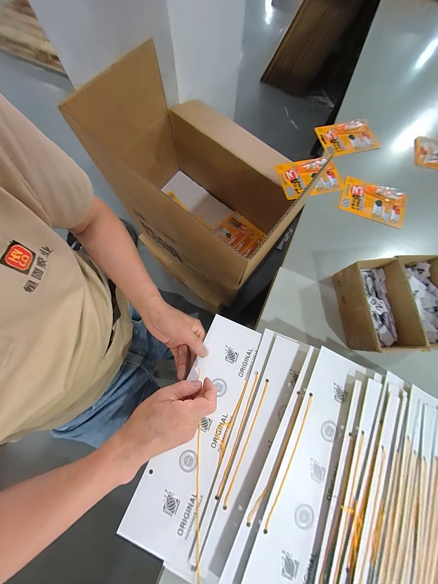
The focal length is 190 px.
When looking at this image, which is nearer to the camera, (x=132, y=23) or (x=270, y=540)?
(x=270, y=540)

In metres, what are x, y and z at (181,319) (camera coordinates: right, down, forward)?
(-0.065, 0.047, 0.323)

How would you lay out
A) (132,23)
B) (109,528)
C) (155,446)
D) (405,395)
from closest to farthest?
(155,446) → (405,395) → (132,23) → (109,528)

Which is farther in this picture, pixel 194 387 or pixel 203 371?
pixel 203 371

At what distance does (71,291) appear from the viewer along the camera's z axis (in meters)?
0.268

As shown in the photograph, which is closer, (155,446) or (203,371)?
(155,446)

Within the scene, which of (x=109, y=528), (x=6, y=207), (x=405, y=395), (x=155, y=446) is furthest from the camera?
(x=109, y=528)

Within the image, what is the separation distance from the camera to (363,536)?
0.797 ft

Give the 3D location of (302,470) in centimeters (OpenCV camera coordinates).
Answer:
(11.8, 25.1, 26.7)

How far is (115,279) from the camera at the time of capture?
34.3cm

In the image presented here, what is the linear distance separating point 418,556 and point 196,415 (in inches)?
14.42

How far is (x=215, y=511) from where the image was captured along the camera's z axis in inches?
10.50

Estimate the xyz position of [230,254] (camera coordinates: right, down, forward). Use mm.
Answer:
(20, -65, 328)

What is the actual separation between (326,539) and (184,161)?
92.7 centimetres

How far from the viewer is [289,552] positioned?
245mm

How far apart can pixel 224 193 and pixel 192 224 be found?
0.402m

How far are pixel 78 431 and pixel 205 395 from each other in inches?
13.01

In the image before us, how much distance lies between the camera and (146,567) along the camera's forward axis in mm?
877

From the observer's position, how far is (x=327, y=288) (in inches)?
15.94

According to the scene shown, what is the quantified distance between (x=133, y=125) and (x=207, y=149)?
200mm

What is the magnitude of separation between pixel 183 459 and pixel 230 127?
784mm

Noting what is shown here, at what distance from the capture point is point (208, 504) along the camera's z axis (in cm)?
27.1

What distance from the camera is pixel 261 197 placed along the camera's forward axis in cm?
58.5
